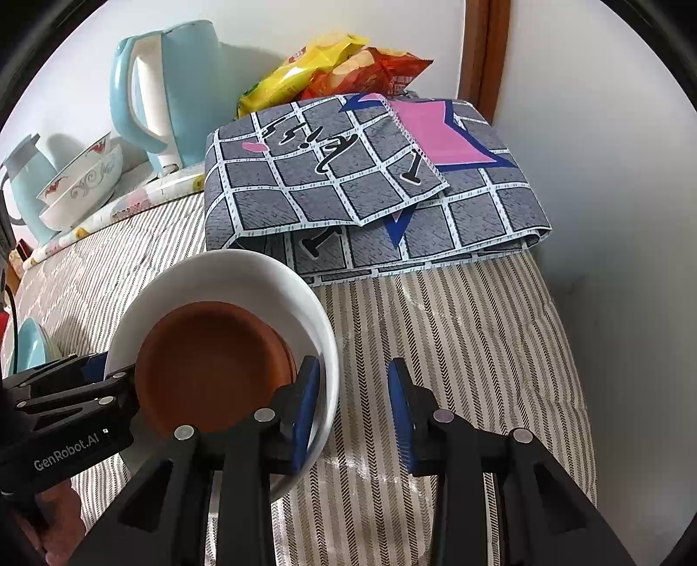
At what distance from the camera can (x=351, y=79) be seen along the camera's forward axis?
18.0 centimetres

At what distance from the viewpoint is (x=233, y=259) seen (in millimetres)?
122

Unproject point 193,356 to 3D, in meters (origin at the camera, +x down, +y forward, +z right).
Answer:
(0.028, 0.107, -0.075)

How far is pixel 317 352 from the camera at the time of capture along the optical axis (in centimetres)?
11.5

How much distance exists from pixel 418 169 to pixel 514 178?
78 mm

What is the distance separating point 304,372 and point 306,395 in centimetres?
1.3

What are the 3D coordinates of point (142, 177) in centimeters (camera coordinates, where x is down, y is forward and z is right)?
(-19.3, 30.2, -34.4)

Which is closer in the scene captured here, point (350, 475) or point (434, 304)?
point (350, 475)

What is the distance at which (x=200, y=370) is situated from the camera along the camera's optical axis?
0.106m

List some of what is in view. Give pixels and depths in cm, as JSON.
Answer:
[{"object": "white bowl", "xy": [244, 279], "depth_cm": 12.8}, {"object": "folded grey checked cloth", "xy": [362, 182], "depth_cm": 18.7}]

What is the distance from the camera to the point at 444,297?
6.83 inches

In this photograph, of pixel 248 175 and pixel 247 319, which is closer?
pixel 247 319

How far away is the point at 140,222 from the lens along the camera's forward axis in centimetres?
23.8

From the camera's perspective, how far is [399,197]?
0.179 metres

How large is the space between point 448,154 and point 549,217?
0.212 metres

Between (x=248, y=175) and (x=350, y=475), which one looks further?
(x=248, y=175)

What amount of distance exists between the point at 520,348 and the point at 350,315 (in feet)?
0.387

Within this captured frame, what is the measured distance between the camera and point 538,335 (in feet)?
0.511
